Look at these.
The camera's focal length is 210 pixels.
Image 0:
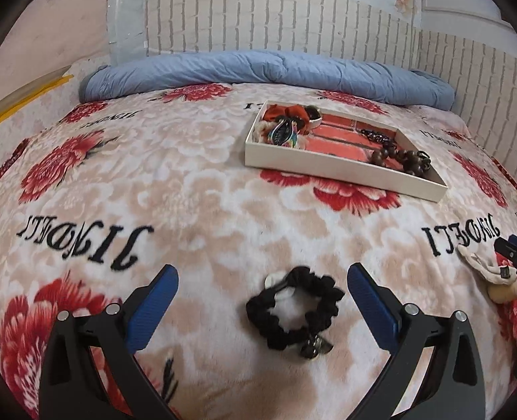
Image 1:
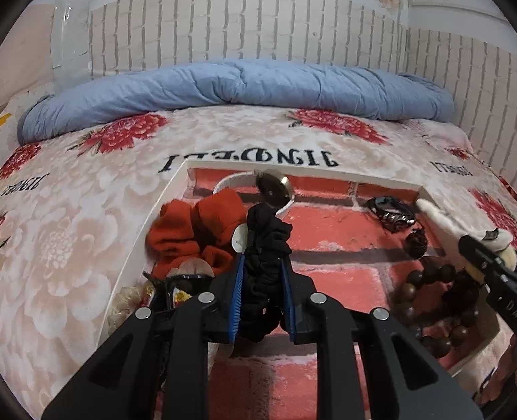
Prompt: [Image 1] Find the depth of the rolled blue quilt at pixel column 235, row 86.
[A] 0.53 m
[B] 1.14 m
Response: A

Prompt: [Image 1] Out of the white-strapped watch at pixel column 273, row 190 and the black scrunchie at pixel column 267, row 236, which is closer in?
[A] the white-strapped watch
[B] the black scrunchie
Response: B

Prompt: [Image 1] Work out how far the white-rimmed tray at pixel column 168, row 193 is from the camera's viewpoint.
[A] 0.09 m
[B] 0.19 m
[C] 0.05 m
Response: B

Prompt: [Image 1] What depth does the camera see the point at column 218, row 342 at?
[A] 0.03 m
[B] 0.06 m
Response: B

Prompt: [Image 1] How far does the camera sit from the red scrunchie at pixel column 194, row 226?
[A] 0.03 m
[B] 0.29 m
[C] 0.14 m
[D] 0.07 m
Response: C

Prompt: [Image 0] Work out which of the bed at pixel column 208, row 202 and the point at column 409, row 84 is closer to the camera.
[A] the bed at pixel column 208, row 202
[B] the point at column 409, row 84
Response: A

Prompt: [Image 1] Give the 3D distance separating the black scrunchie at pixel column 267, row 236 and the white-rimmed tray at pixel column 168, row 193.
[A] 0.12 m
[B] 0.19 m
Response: A

